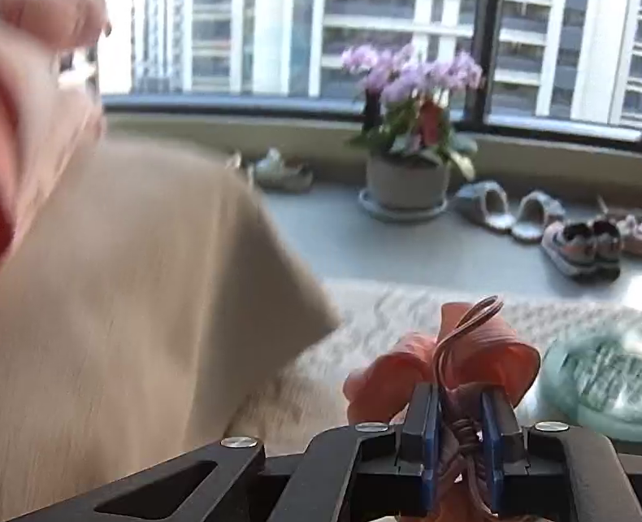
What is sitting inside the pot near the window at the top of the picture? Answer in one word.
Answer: Plant
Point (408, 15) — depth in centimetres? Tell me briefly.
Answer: Roughly 199.5 centimetres.
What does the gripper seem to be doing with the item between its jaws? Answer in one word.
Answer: Holding
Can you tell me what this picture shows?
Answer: A black gripper holds a coral-coloured item with a twisted cord next to some beige fabric, with a potted plant and shoes by a large window in the background.
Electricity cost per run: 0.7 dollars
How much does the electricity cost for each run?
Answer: The electricity costs 0.7 dollars per run.
